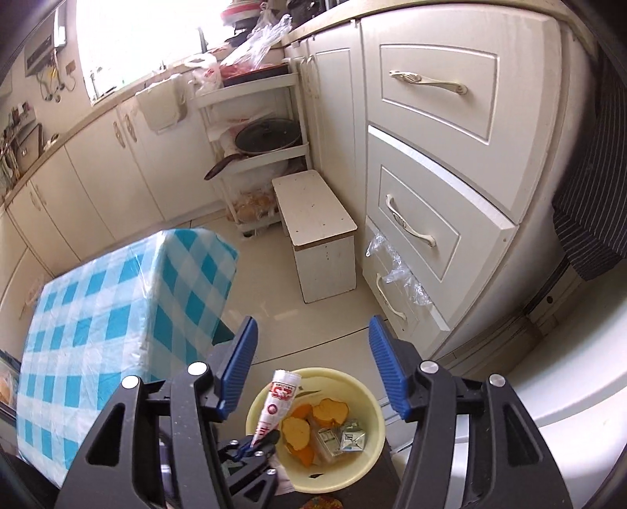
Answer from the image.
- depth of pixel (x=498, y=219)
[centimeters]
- approx. 19.8 centimeters
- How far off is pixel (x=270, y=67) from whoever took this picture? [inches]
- approx. 22.8 inches
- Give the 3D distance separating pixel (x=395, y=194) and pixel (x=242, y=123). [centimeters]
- approx. 74.9 centimeters
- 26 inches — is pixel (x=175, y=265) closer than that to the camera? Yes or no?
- yes
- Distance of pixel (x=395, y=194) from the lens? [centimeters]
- approx. 39.6 centimeters
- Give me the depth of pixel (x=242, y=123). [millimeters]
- approx. 824 millimeters
